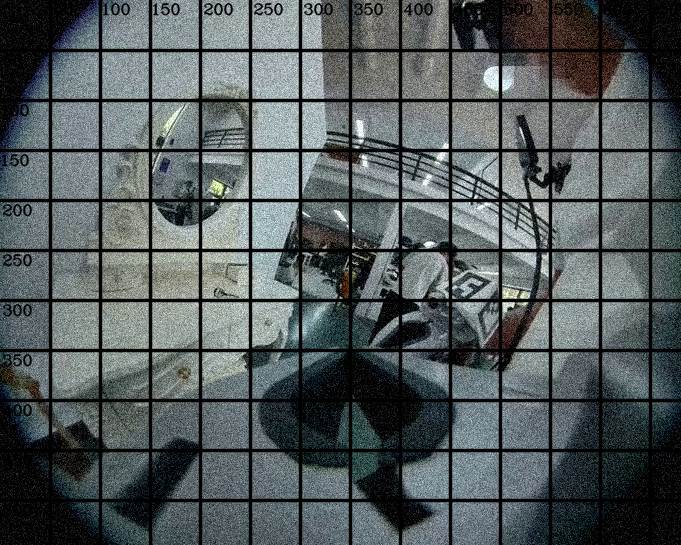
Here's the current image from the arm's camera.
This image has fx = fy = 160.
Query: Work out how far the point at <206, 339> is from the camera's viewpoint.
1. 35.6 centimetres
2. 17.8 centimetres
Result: 1.
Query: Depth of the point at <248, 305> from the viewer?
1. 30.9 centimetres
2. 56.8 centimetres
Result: 2.
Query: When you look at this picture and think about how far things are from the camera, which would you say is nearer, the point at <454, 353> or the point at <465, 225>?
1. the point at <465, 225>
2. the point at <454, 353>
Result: 2.
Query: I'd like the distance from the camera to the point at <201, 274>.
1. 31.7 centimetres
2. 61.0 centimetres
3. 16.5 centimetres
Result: 2.
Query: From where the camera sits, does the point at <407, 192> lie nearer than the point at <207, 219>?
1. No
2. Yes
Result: 1.
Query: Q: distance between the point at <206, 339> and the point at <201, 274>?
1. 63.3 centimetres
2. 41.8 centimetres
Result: 2.
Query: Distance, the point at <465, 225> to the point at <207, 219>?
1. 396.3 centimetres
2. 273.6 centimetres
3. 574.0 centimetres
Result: 1.
